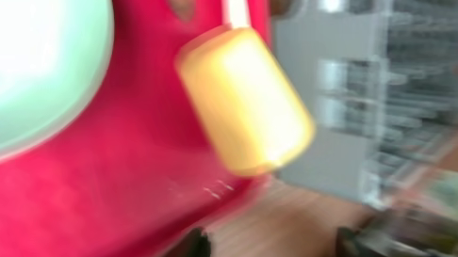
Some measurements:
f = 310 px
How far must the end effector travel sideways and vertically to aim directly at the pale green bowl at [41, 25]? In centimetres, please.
11.3 cm left, 5.5 cm up

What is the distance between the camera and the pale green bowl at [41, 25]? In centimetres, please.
Approx. 15.0 cm

